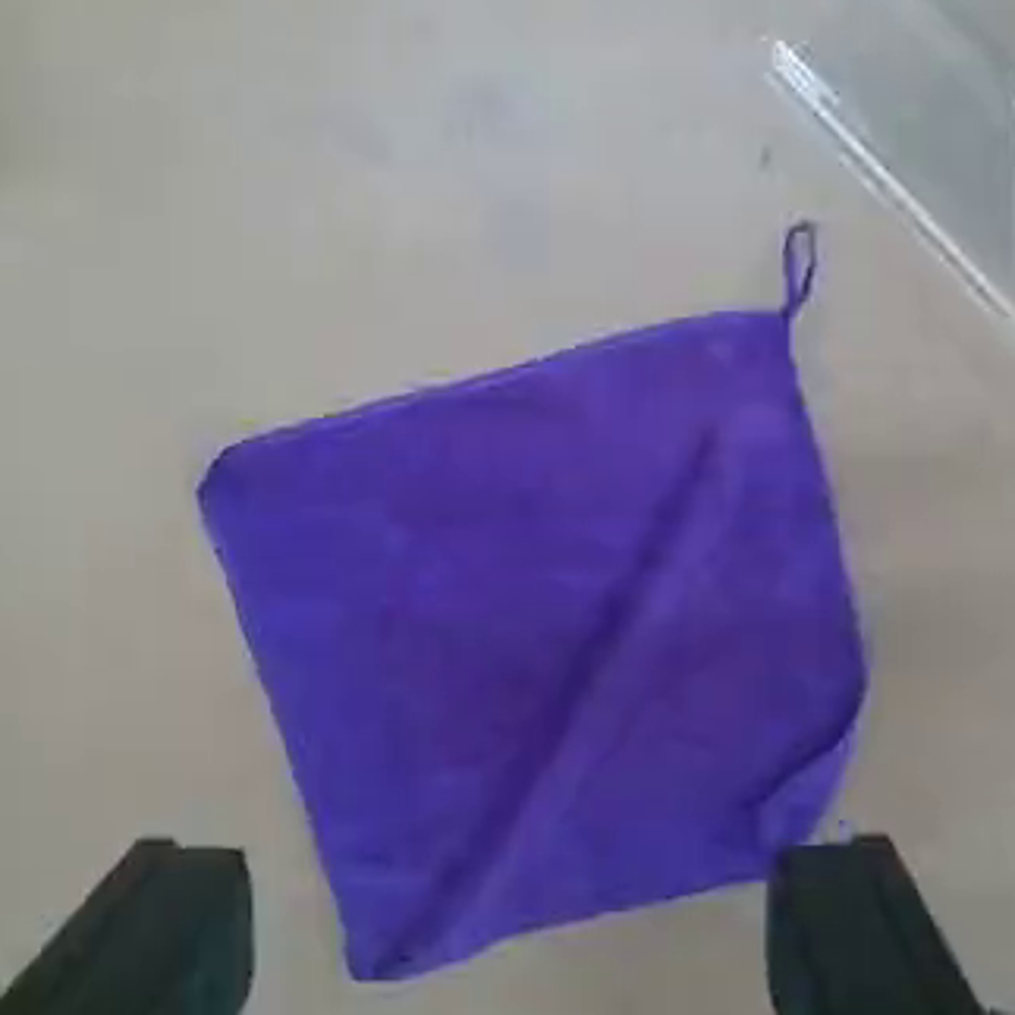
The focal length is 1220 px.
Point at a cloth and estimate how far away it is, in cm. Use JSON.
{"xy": [542, 595], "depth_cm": 59.3}
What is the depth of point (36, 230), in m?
0.565
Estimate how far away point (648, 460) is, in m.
0.580
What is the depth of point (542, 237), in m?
0.563
